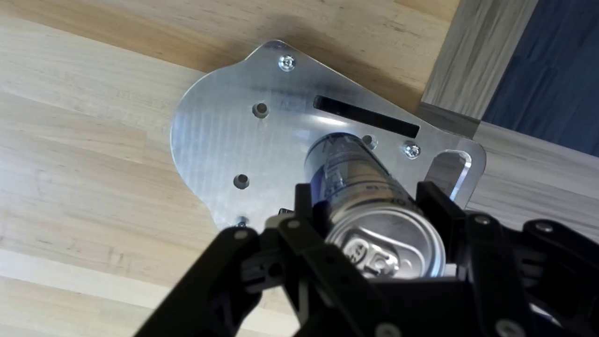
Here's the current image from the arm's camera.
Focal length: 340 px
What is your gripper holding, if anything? A can
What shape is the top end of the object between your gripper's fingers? Round
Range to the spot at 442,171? Approximately 0.324 m
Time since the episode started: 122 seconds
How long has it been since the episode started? 122 seconds
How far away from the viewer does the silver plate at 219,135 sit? Approximately 0.303 m
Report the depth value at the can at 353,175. Approximately 0.159 m
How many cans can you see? One
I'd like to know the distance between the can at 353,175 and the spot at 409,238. Approximately 0.041 m
